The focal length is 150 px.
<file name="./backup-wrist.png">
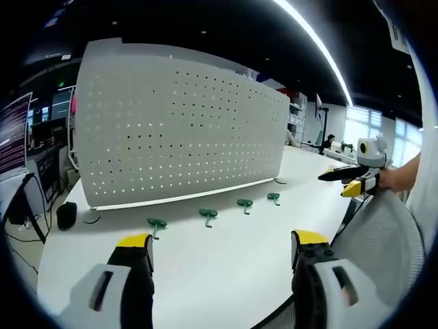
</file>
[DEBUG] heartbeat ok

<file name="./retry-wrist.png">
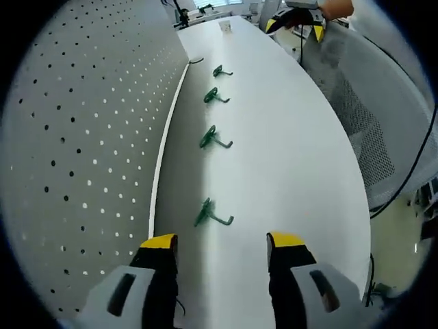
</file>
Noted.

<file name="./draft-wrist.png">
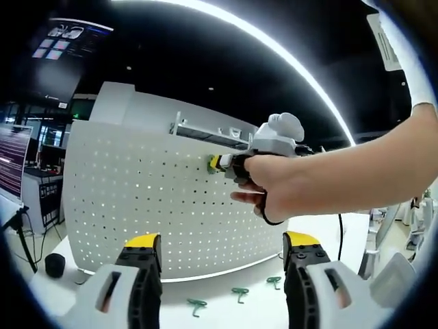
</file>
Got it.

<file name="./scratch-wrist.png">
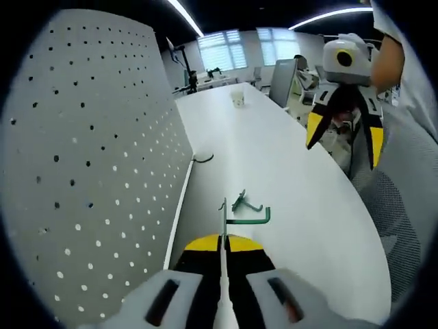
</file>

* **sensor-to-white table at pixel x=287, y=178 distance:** 266 mm
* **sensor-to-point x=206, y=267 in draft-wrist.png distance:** 331 mm
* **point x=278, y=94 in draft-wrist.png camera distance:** 2431 mm
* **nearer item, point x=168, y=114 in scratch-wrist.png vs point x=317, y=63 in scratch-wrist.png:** point x=168, y=114 in scratch-wrist.png
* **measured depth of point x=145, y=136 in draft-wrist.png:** 266 mm
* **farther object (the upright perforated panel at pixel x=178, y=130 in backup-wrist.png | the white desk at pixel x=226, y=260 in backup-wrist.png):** the upright perforated panel
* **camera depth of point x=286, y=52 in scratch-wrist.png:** 3861 mm
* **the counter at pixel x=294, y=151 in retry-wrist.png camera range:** 202 mm
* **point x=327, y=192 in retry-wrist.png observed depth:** 164 mm
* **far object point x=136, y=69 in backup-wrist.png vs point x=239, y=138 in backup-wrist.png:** point x=239, y=138 in backup-wrist.png
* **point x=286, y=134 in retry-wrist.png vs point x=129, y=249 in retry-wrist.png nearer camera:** point x=129, y=249 in retry-wrist.png
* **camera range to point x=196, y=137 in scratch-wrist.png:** 508 mm
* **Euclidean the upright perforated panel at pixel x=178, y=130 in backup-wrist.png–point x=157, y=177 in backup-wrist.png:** 126 mm
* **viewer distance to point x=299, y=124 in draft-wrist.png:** 195 mm
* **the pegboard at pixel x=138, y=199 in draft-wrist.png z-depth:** 258 mm
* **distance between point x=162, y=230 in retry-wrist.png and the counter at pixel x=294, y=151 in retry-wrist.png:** 242 mm
